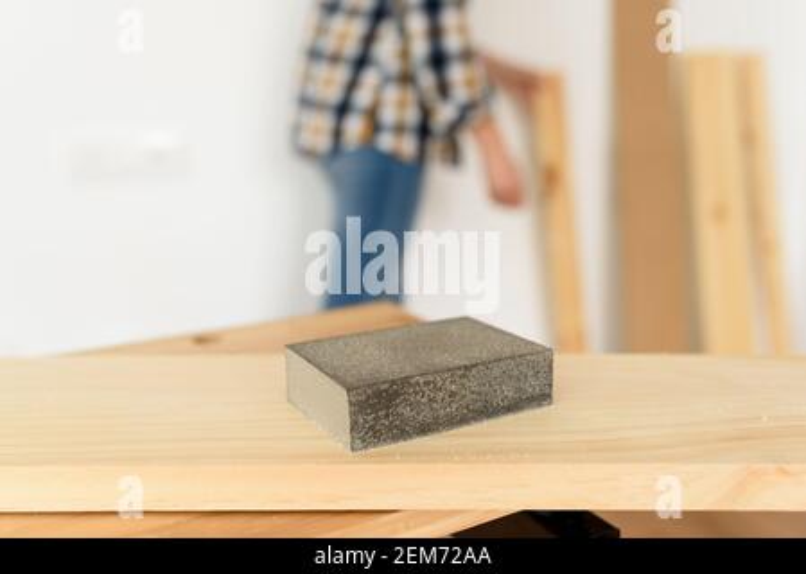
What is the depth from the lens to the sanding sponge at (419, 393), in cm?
64.3
